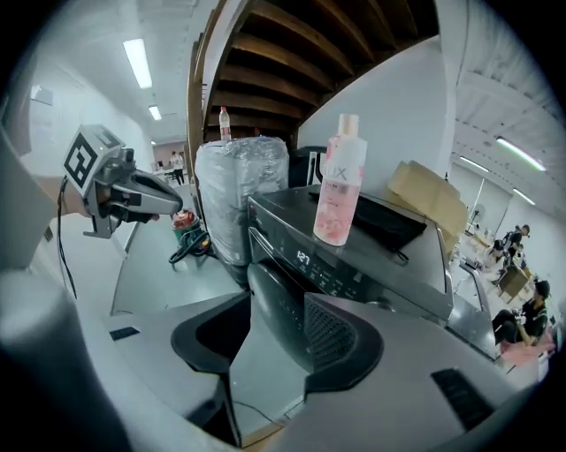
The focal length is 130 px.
Prompt: Give the depth of the spot at pixel column 170, row 208 relative to the camera. Tell me briefly.
Response: 0.17 metres.

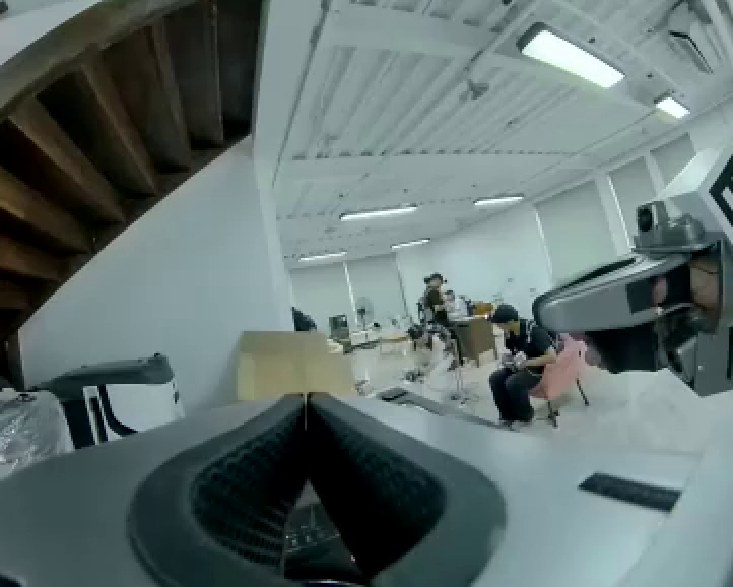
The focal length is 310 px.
Prompt: Give the depth of the spot at pixel column 155, row 155 relative to the camera. Tell me briefly.
Response: 1.32 metres.

